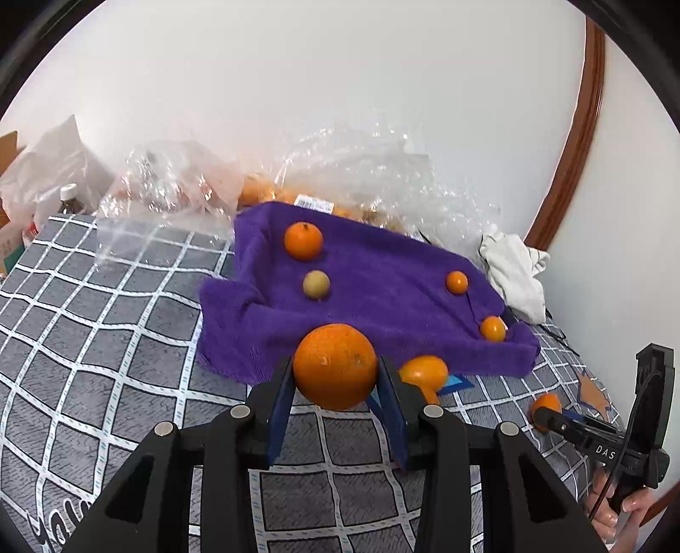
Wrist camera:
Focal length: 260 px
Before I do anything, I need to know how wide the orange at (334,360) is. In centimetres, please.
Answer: 3.8 cm.
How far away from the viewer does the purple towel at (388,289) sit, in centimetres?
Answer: 29.6 cm.
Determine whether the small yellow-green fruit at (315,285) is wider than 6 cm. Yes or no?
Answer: No.
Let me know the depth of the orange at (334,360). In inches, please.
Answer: 4.1 in.
